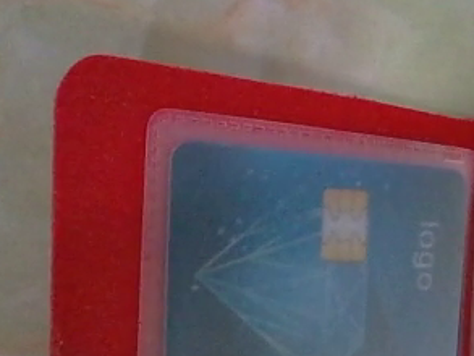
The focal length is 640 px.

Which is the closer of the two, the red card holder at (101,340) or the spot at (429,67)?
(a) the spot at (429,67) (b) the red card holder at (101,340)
b
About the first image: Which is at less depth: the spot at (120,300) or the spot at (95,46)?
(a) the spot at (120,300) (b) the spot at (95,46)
a
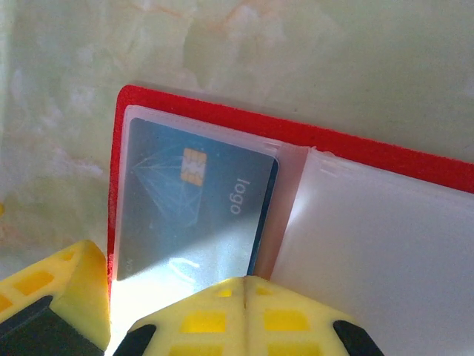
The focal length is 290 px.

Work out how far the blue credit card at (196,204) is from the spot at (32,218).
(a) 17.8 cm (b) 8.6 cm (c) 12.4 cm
c
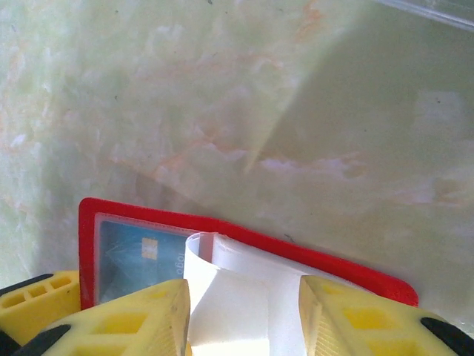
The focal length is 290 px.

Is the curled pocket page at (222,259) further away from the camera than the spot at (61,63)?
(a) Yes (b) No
b
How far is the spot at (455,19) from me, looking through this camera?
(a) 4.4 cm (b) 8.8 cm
b
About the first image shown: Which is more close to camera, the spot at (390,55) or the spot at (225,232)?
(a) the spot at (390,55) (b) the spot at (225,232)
b
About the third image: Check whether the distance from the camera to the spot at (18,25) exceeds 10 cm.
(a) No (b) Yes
b
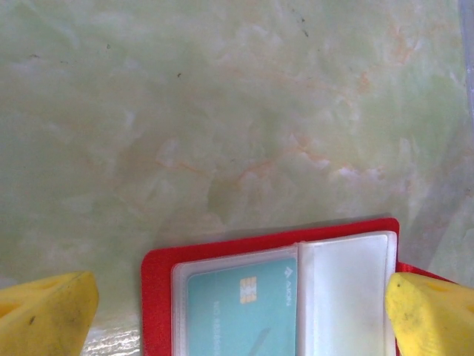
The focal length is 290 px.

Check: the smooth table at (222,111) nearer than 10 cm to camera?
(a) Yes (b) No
b
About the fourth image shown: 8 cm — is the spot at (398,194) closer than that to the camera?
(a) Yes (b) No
b
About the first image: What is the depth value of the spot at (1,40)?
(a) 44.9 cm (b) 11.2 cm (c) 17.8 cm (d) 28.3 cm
b
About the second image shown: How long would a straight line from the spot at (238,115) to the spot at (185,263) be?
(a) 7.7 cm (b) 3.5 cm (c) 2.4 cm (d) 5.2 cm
d
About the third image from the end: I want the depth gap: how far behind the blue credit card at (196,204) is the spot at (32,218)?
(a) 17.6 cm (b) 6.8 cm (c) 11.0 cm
b
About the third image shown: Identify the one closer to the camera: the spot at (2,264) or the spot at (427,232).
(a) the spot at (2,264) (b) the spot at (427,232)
b
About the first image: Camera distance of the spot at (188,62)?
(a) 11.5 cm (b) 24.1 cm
a
